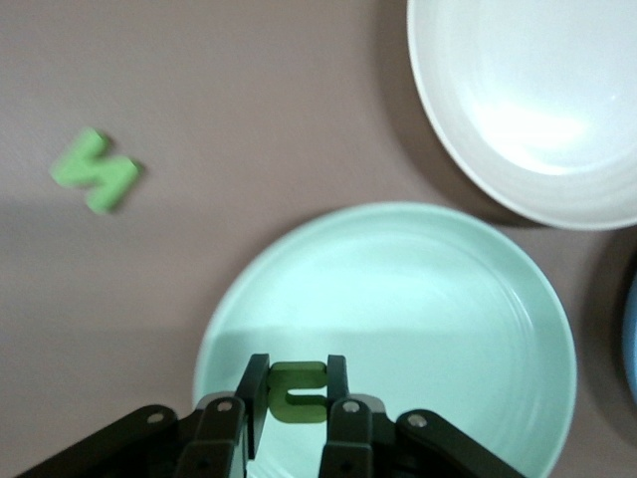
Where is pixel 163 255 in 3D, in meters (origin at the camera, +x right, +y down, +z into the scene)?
(-0.087, 0.007, 0.211)

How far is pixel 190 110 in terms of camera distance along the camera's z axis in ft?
0.673

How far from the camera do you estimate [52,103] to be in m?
0.198

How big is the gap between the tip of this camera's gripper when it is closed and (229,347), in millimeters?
53

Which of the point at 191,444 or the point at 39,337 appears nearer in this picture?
the point at 191,444

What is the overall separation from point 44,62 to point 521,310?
0.290 m

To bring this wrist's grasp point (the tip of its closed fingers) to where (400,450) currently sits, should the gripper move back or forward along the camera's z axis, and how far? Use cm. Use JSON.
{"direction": "back", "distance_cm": 5.8}

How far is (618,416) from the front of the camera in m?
0.251

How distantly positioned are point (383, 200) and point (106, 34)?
0.558ft

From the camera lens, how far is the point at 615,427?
251 mm

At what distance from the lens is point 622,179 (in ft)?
0.748

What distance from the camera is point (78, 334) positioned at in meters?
0.210

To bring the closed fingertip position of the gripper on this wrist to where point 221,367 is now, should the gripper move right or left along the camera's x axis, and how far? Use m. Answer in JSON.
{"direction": "left", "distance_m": 0.041}

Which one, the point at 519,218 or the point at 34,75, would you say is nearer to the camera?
the point at 34,75

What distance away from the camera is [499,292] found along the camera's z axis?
0.220 metres

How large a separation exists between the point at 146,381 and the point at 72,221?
9.7 cm

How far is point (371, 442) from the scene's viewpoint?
3.98 inches

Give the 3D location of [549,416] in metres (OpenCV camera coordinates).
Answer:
(0.137, 0.104, 0.229)

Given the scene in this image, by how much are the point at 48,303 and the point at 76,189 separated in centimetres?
6.4

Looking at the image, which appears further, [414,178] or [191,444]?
[414,178]

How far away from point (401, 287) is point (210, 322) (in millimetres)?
110

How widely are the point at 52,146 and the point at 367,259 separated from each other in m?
0.177

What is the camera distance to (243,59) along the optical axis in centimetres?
20.5

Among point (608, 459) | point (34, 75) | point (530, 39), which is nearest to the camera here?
point (34, 75)

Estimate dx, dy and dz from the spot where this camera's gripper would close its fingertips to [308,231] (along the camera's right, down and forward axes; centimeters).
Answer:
(0.3, -6.8, 3.4)

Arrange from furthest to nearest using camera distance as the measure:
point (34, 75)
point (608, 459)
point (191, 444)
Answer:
point (608, 459) > point (34, 75) > point (191, 444)

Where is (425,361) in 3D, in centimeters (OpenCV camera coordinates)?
(6.1, 7.0, 22.7)
